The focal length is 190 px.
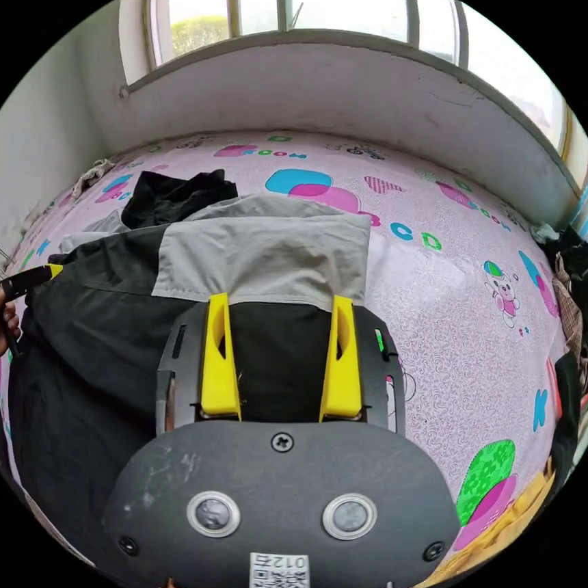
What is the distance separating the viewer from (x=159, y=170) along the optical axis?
0.50 metres

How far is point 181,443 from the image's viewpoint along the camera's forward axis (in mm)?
38

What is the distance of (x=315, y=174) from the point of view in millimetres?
403

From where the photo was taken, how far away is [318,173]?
40.5 centimetres

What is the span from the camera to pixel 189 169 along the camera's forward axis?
18.43 inches

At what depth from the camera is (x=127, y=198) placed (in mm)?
406

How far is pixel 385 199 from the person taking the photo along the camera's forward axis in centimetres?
34.7

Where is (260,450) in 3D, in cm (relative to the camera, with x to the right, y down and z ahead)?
(-0.8, 4.2, 4.1)

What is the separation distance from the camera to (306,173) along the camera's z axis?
15.86 inches

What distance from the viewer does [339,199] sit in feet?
1.10

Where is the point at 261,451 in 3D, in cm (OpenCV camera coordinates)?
(-0.8, 4.2, 4.1)
